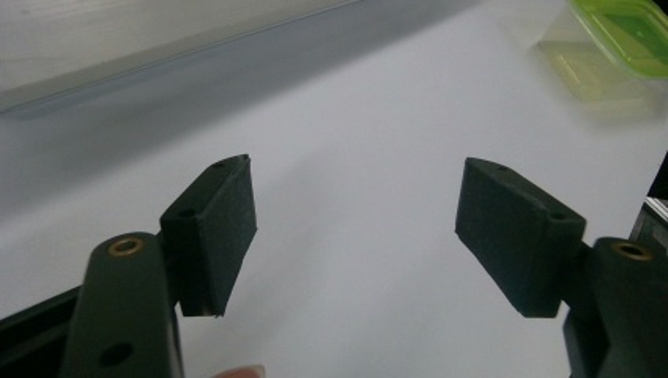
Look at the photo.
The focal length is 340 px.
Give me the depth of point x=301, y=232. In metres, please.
I'd say 0.171m.
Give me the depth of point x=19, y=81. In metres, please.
I'd say 0.144m.
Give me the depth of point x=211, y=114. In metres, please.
I'd say 0.185m.
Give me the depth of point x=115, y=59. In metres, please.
I'd say 0.164m.
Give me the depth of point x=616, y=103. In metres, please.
I'd say 0.348m.
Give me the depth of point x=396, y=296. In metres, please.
I'd say 0.171m.
